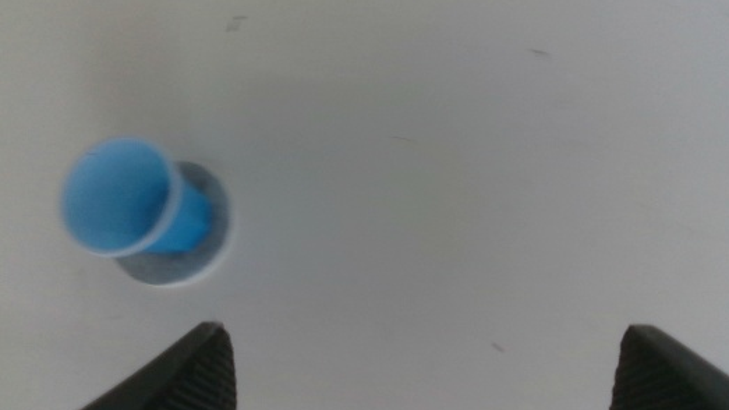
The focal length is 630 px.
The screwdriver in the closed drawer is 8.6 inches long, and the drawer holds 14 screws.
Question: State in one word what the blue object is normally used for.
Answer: Drinking

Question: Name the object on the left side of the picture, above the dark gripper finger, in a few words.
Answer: A blue cup

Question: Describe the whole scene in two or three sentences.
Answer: A blue cup sits on a round grey base or coaster on a plain, pale grey surface with a few small dark marks. Two dark gripper fingertips show at the bottom edge of the picture. The rest of the surface is bare.

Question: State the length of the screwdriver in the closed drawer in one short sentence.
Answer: The screwdriver is 8.6 inches long.

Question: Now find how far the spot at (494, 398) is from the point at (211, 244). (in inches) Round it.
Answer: 8 inches

